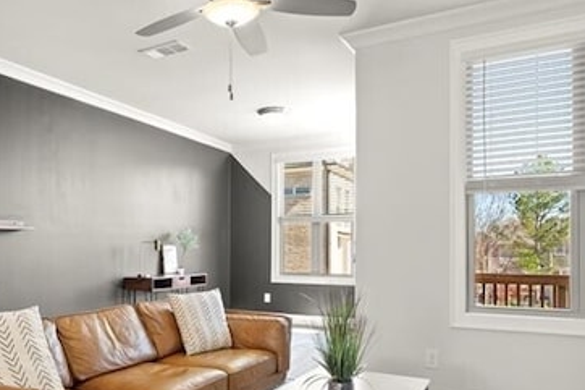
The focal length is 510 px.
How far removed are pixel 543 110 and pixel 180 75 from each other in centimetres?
300

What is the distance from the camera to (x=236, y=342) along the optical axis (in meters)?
3.66

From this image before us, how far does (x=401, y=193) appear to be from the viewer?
12.3ft

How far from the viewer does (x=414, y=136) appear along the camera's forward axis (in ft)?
12.3

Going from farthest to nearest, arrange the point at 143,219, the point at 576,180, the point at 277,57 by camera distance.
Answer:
1. the point at 143,219
2. the point at 277,57
3. the point at 576,180

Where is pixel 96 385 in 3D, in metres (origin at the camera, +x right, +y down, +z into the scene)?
(-1.04, 1.01, 2.55)

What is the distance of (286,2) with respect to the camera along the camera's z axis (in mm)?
2595

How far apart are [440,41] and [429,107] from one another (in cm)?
46

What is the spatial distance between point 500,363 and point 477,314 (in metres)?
0.34

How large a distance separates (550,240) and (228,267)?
5.16 m

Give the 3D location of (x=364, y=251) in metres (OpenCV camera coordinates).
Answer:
(0.53, 0.43, 3.83)

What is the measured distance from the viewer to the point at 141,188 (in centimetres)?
596

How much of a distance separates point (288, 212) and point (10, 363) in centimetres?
584

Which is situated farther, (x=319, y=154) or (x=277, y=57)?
(x=319, y=154)

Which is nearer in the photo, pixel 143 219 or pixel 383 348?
pixel 383 348

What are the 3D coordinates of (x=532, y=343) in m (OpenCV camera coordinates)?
(1.53, 0.96, 3.32)

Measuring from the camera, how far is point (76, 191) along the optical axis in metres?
5.04

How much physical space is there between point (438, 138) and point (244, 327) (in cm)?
193

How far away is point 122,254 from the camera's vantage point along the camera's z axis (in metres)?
5.60

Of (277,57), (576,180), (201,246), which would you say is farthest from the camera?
(201,246)

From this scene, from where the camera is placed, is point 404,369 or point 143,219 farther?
point 143,219

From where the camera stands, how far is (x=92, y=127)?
208 inches

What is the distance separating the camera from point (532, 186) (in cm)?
346
